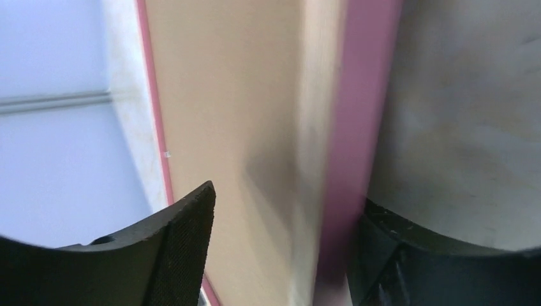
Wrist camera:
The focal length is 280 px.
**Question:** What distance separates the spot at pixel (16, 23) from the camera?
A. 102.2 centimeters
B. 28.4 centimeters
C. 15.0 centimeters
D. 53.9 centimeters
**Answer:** D

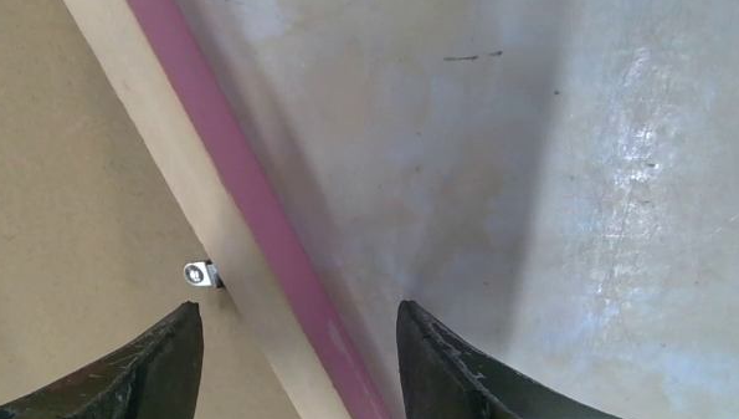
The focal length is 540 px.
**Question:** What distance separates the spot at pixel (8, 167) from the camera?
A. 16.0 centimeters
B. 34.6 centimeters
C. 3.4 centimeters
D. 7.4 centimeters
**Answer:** A

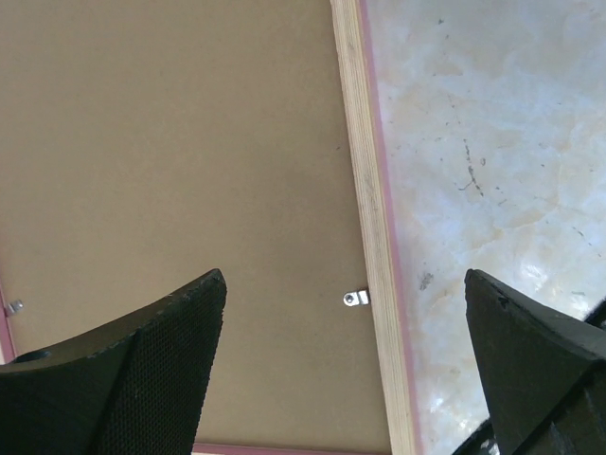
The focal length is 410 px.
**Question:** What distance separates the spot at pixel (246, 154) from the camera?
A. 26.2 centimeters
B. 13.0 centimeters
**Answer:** A

